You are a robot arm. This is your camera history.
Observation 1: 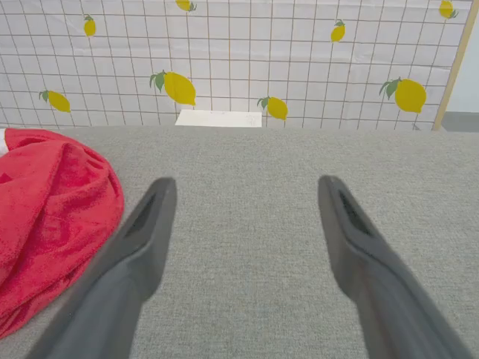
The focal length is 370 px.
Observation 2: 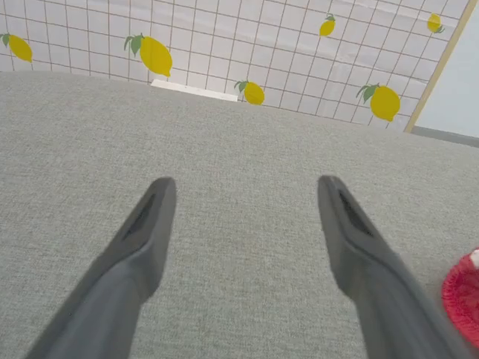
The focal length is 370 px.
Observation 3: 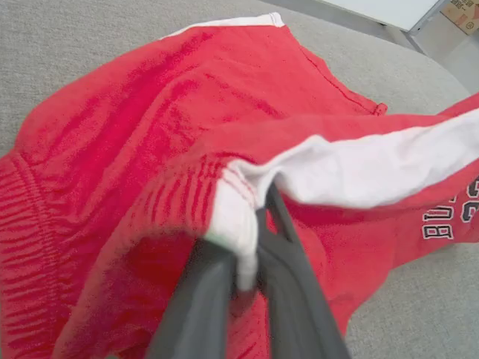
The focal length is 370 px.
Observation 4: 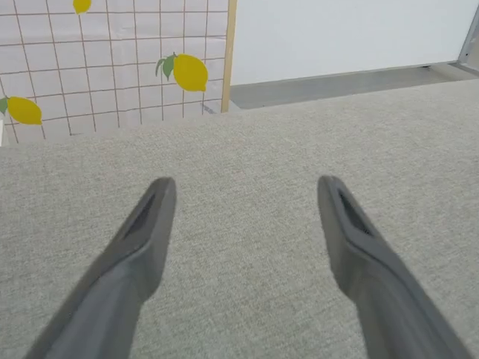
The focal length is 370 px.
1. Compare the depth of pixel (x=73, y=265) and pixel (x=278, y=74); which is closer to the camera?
Pixel (x=73, y=265) is the nearer one.
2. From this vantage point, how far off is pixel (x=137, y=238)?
Close to 3.4 in.
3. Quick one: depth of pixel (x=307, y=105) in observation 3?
11.9 in from the camera.
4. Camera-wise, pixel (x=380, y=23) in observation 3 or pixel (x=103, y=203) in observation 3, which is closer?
Should be pixel (x=103, y=203) in observation 3.
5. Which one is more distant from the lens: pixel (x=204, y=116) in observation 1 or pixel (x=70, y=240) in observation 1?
Looks like pixel (x=204, y=116) in observation 1.
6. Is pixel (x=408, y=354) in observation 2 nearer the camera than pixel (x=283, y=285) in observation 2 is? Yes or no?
yes
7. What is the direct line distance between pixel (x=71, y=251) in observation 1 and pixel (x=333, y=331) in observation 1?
roughly 7.3 in
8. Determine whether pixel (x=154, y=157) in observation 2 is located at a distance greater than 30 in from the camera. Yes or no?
no
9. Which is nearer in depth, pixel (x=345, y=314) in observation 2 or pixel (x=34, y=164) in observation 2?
I'd say pixel (x=345, y=314) in observation 2.
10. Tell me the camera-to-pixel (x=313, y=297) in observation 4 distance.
Roughly 6.4 in.
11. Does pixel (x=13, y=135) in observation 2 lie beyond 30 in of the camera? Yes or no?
no
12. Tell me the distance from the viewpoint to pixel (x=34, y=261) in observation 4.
6.4 in, roughly.
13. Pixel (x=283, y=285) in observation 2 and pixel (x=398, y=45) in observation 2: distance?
Straight line: 31.5 in.
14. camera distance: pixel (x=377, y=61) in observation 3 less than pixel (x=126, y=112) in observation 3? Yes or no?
no
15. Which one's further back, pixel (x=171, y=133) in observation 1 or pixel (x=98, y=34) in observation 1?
Pixel (x=98, y=34) in observation 1 is further away.
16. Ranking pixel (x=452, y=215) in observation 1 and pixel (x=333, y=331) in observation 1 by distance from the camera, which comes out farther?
Farther: pixel (x=452, y=215) in observation 1
